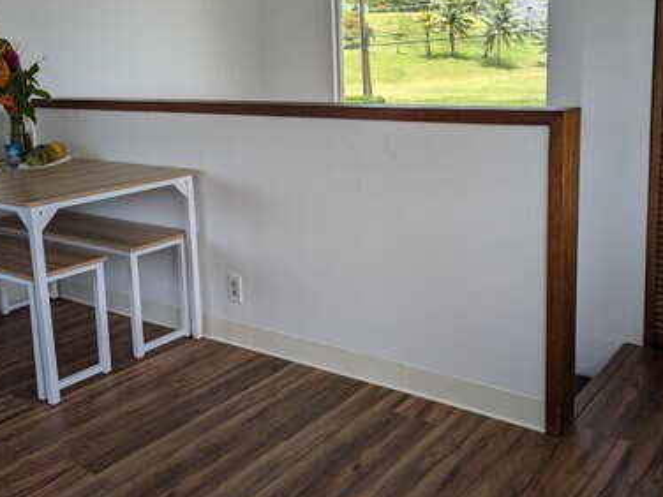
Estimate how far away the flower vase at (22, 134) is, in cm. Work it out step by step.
Edges: (20, 113), (22, 156)
Real span ≈ 20.6 cm
Span in pixels = √((22 - 20)² + (156 - 113)²) = 43 px
Focal length ≈ 700 px
Distance = focal length · real span / span in pixels = 700 · 20.6 / 43 = 335.3 cm
